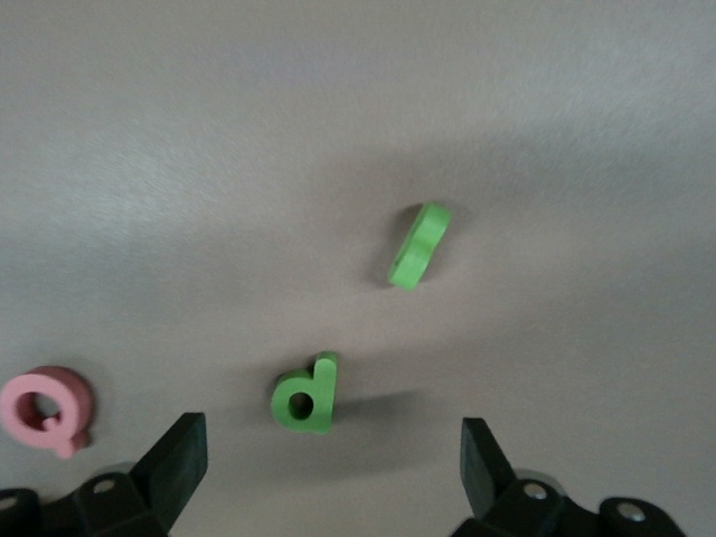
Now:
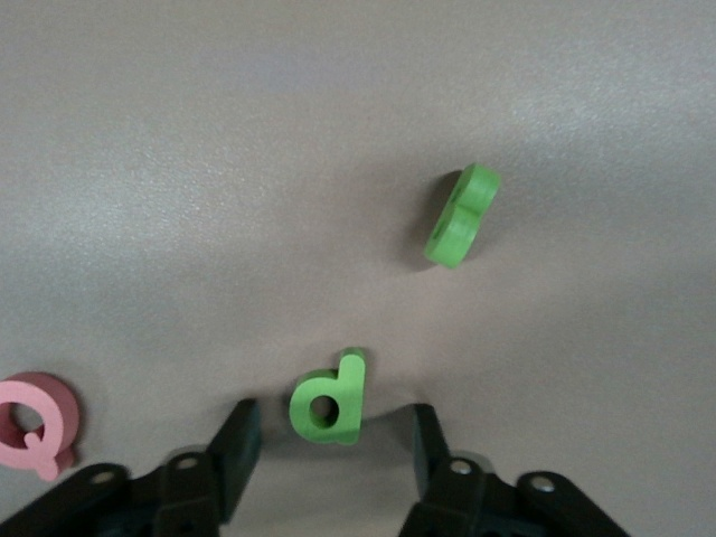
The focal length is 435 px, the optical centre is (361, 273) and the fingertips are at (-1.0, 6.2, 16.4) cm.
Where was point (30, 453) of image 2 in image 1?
[49, 435]
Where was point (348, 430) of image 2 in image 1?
[321, 422]
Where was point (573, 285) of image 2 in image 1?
[517, 303]
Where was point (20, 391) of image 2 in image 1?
[40, 382]
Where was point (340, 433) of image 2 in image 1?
[314, 424]
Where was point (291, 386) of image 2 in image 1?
[274, 383]
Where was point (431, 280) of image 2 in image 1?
[394, 296]
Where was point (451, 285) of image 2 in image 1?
[411, 301]
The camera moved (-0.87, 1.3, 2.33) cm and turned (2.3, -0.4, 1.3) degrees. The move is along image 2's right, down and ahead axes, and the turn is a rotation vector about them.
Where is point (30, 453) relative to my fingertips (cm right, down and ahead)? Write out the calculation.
In image 1: (49, 435)
Lens distortion: small
Corrected for the turn = (49, 435) rotated by (-2.3, 0.4, -1.3) degrees = (53, 461)
Shift in x = 53 − 30 = 23 px
Pixels from centre = 53 − 361 = -308 px
Depth = (focal length × move right − pixels from centre × move ahead) / shift = (435 × (-0.87) − (-308) × 2.33) / 23 = (-378.45 − (-717.64)) / 23 = 339.19 / 23 = 14.7 cm
Right of the camera ≈ -11.3 cm
Down from the camera ≈ 6.2 cm
From the fingertips = (right, down, depth) − fingertips = (-11.3, 6.2, 14.7) − (-1.0, 6.2, 16.4) = (-10.3, 0.0, -1.7) cm
Is that point where the fingertips would close? no
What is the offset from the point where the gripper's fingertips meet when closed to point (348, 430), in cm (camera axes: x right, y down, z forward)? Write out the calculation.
In image 1: (321, 422)
Lens distortion: small
Corrected for the turn = (321, 422) rotated by (-2.3, 0.4, -1.3) degrees = (327, 443)
Shift in x = 327 − 348 = -21 px
Pixels from centre = 327 − 361 = -34 px
Depth = (focal length × move right − pixels from centre × move ahead) / shift = (435 × (-0.87) − (-34) × 2.33) / (-21) = (-378.45 − (-79.22)) / (-21) = -299.23 / (-21) = 14.2 cm
Right of the camera = (x − centre x) × depth / focal length = (348 − 361) × 14.2 / 435 = -0.4 cm
Down from the camera = (y − centre y) × depth / focal length = (430 − 273) × 14.2 / 435 = 5.1 cm
From the fingertips = (right, down, depth) − fingertips = (-0.4, 5.1, 14.2) − (-1.0, 6.2, 16.4) = (0.6, -1.1, -2.2) cm
Is that point where the fingertips would close? maybe
